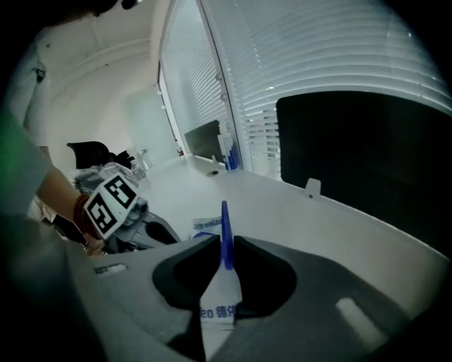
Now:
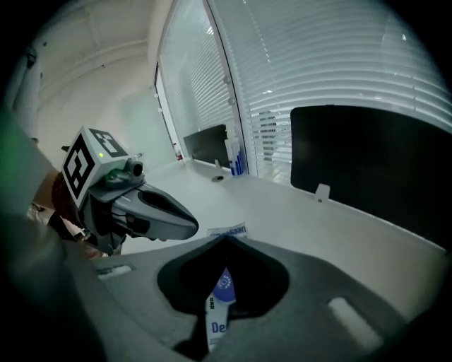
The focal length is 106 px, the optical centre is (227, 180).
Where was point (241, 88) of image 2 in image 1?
[233, 84]
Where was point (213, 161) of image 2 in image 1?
[210, 156]
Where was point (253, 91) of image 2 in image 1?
[244, 86]
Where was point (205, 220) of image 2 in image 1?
[194, 211]
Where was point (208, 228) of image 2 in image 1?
[195, 218]
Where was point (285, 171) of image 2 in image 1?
[277, 166]
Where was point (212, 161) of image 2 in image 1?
[210, 156]
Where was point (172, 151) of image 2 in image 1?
[175, 147]
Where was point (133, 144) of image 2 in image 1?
[138, 141]
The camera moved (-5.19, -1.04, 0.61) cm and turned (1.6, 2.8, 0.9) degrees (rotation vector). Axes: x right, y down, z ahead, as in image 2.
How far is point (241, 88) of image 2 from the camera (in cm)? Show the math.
In image 1: (233, 84)
Lens distortion: too large to triangulate
Estimated depth ~ 33.0 cm
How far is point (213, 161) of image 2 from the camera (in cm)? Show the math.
In image 1: (210, 156)
Lens distortion: small
Without the rotation = (210, 156) rotated by (-1.6, -2.8, -0.9) degrees = (204, 159)
Shift in x = 204 - 213 = -9 px, too small to triangulate
Estimated depth ~ 70.1 cm
